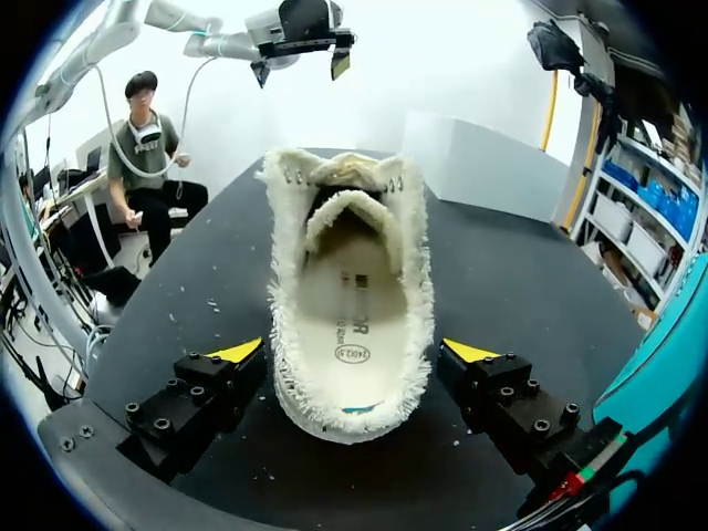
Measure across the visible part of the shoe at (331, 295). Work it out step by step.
Physical size ~ 7.0 cm
Edge pixels: (271, 300), (432, 288)
Apparent size = sqrt((432 - 271)**2 + (300 - 288)**2) = 161 px
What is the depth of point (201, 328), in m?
0.13
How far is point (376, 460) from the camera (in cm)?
8.3
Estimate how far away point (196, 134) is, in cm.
124.1
